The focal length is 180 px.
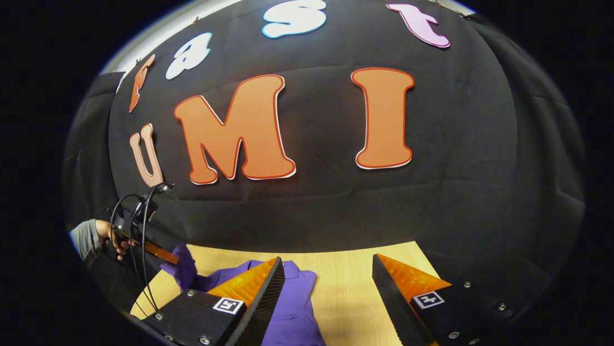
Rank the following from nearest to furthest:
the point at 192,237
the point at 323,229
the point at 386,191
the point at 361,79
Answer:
the point at 361,79
the point at 386,191
the point at 323,229
the point at 192,237

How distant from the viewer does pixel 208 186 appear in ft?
1.656

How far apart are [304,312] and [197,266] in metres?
0.520

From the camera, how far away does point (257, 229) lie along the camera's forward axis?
0.582m

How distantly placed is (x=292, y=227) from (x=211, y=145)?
15.14 inches

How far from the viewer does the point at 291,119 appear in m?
0.397

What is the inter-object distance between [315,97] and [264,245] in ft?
1.989

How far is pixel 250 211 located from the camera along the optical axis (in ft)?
1.772

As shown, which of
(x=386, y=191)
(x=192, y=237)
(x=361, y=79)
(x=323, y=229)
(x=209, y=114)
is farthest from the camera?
(x=192, y=237)

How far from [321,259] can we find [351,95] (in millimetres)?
615

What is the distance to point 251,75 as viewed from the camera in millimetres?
354

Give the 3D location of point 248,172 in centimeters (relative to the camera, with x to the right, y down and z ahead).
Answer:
(-15.8, -0.3, 46.5)

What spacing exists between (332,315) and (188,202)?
2.066 feet

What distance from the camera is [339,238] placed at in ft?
1.915

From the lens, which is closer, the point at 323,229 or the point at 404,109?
the point at 404,109

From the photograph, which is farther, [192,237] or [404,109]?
[192,237]

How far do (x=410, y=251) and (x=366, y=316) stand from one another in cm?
35.3

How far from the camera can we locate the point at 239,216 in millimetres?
556

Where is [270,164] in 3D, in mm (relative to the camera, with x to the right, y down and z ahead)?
(-94, -25, 450)

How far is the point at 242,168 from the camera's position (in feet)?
1.510

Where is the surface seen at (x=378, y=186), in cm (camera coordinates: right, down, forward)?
(19.9, 4.0, 46.6)

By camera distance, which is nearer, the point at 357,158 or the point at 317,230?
the point at 357,158

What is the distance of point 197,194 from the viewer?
52.5 centimetres
